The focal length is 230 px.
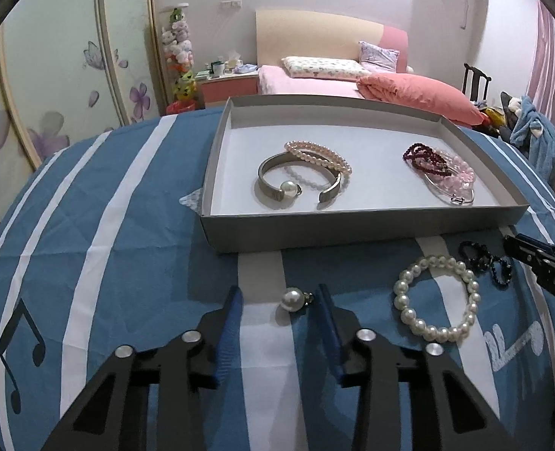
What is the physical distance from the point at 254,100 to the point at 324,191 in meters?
0.170

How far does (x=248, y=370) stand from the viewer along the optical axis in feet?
0.328

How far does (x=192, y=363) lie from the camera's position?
0.205ft

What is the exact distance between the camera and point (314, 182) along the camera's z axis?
19.0 cm

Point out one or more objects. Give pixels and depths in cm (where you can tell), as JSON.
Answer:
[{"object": "white pearl bracelet", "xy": [437, 297]}, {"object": "pearl earring", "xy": [294, 299], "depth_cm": 11.9}, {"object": "grey tray", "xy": [355, 233], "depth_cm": 13.9}]

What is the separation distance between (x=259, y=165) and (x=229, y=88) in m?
1.765

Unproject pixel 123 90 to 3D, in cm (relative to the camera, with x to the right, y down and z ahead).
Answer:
(-97.2, -86.1, 104.9)

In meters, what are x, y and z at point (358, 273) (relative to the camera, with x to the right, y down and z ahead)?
(0.050, 0.030, 0.137)

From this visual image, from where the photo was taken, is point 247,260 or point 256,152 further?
point 256,152

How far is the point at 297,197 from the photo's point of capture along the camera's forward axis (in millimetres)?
179

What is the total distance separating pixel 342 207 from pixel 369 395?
0.142 m

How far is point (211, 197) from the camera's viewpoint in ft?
0.482

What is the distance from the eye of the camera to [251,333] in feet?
0.372

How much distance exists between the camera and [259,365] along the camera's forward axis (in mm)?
102

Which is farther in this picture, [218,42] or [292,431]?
[218,42]

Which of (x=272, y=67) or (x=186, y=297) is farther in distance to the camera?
(x=272, y=67)

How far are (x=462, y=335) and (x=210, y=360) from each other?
146mm

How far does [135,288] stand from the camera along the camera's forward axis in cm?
12.7
